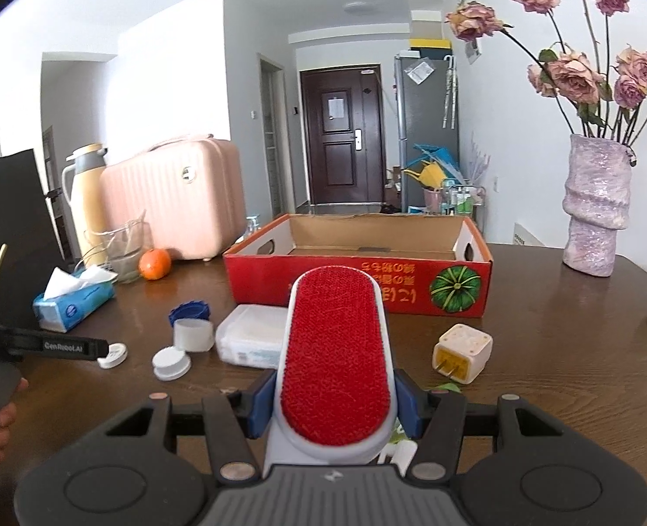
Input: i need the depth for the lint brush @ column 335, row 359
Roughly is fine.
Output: Approx. 13 centimetres.
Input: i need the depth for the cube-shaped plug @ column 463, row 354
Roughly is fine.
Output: Approx. 24 centimetres.
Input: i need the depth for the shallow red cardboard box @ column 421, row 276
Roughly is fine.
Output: Approx. 34 centimetres.
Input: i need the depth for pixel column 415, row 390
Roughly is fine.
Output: Approx. 10 centimetres.
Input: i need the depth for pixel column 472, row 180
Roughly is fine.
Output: Approx. 221 centimetres.
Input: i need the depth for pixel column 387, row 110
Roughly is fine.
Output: Approx. 418 centimetres.
